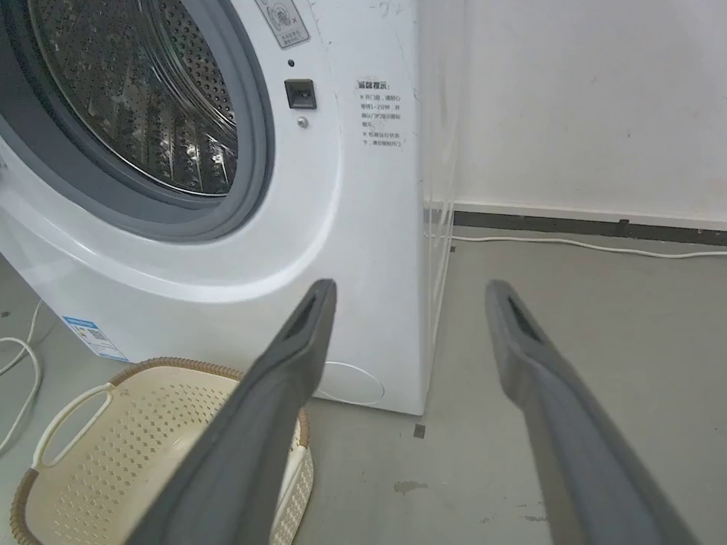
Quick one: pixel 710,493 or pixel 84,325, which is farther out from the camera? Pixel 84,325 is further.
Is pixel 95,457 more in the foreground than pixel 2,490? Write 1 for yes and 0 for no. 1
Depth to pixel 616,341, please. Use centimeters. 62.6 cm from the camera.
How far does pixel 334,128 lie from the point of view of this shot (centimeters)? I'd estimate 29.9 cm.
